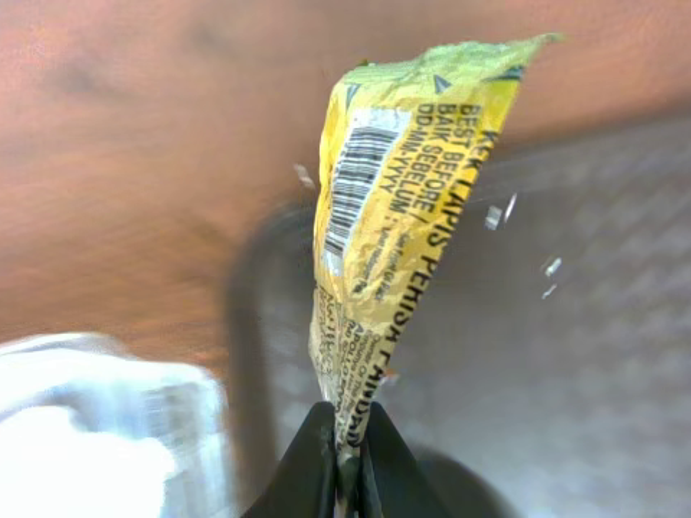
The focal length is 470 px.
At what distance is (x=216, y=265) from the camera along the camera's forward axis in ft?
0.817

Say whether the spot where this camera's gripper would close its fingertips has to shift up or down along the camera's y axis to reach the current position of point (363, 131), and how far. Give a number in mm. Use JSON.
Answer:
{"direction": "up", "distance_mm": 56}

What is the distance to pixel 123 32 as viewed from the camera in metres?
0.294

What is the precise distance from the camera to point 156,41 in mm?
288

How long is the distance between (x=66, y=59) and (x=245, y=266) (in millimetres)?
191

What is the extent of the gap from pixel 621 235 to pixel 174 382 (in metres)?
0.227

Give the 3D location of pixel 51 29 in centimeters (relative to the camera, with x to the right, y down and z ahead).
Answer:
(-19.4, -15.1, 30.5)

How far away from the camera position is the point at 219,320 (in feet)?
0.787

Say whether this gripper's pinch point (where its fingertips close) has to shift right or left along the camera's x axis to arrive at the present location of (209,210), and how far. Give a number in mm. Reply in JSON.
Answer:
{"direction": "left", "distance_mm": 74}

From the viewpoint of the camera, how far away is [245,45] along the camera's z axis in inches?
10.89

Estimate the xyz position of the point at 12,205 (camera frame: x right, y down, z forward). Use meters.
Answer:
(-0.202, -0.033, 0.281)

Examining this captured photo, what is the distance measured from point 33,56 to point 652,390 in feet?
1.310

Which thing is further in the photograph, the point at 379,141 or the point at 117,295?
the point at 117,295

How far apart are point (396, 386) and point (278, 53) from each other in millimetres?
197

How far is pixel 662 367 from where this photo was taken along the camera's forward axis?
0.659 feet

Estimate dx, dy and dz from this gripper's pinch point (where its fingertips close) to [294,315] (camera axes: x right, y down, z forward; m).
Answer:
(-0.025, -0.006, 0.137)

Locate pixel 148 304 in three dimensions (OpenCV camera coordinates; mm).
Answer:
(-106, 24, 251)

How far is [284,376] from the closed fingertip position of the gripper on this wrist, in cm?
13.7

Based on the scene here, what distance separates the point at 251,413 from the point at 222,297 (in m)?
0.061

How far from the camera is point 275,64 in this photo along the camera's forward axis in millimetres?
270

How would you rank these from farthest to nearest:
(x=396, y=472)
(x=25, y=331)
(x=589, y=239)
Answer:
(x=25, y=331), (x=589, y=239), (x=396, y=472)

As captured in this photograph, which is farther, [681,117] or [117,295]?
[117,295]

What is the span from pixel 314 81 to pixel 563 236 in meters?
0.156

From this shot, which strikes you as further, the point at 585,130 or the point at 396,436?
the point at 585,130

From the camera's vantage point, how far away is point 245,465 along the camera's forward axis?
0.720 ft

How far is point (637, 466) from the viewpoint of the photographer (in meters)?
0.195

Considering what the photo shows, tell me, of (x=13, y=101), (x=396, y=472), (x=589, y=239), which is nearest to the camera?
(x=396, y=472)
